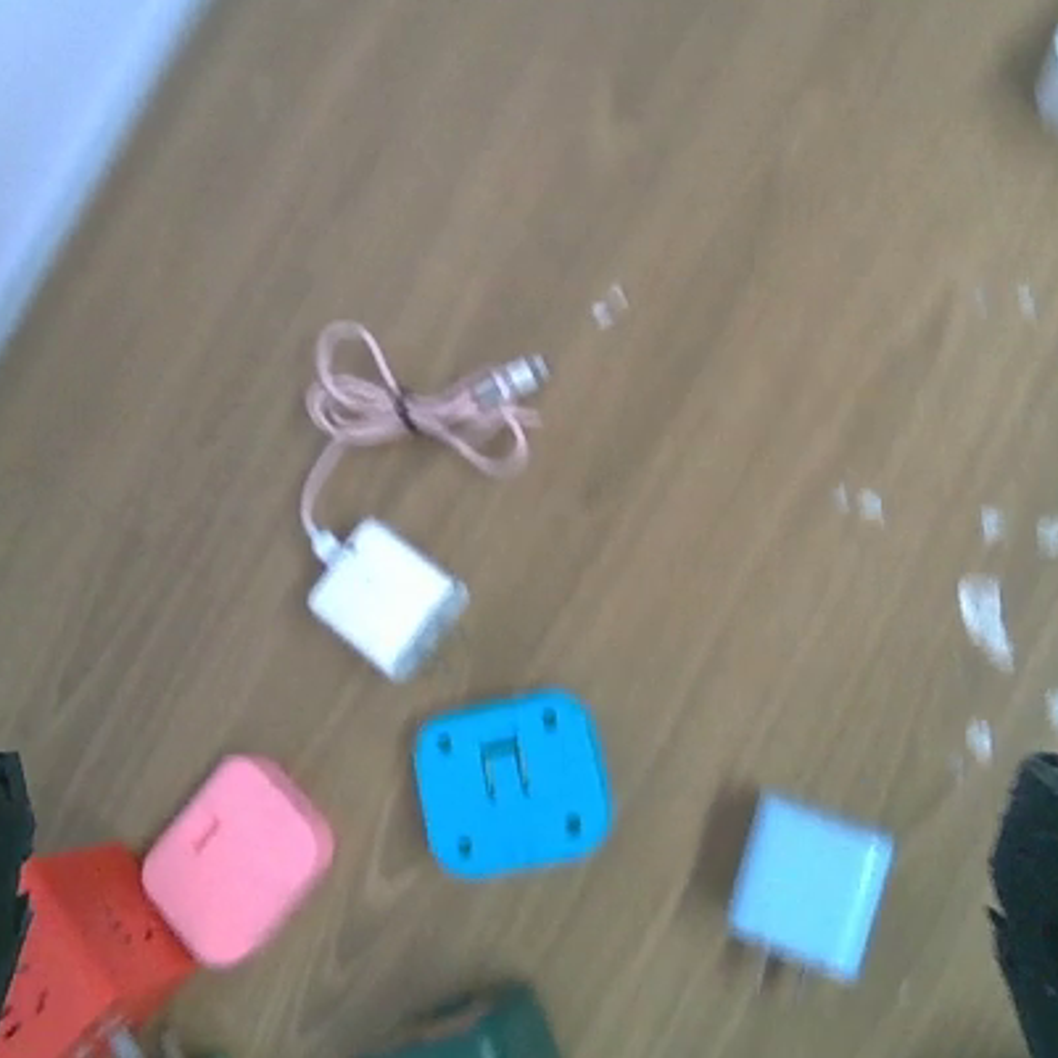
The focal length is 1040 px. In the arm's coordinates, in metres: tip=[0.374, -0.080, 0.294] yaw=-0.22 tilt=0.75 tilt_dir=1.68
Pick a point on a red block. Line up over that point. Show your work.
Red block: pixel (93, 948)
Where the gripper would land: (743, 752)
Offset right in the picture ≈ -0.216 m
Offset up in the picture ≈ -0.063 m
Picture right, in the arm's axes = (cos(yaw), sin(yaw)) = (cos(-0.22), sin(-0.22)) = (0.976, -0.218)
Picture up, in the arm's axes = (-sin(yaw), cos(yaw)) = (0.218, 0.976)
Move = offset right * picture right + offset up * picture up = -0.216 * (0.976, -0.218) + (-0.063) * (0.218, 0.976) = (-0.225, -0.014) m
Goal = tip + move = (0.374, -0.080) + (-0.225, -0.014) = (0.149, -0.094) m
Distance to move = sqrt((-0.225)^2 + (-0.014)^2) = 0.225 m
Already lined up (within 0.02 m)? 0.225 >= 0.02, so no
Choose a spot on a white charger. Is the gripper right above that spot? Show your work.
White charger: pixel (389, 594)
Where the gripper would land: (743, 752)
Offset right in the picture ≈ -0.120 m
Offset up in the picture ≈ 0.057 m
Picture right, in the arm's axes = (cos(yaw), sin(yaw)) = (cos(-0.22), sin(-0.22)) = (0.976, -0.218)
Picture up, in the arm's axes = (-sin(yaw), cos(yaw)) = (0.218, 0.976)
Move = offset right * picture right + offset up * picture up = -0.120 * (0.976, -0.218) + 0.057 * (0.218, 0.976) = (-0.105, 0.082) m
Goal = tip + move = (0.374, -0.080) + (-0.105, 0.082) = (0.269, 0.002) m
Distance to move = sqrt((-0.105)^2 + 0.082^2) = 0.133 m
Lined up (within 0.02 m)? 0.133 >= 0.02, so no
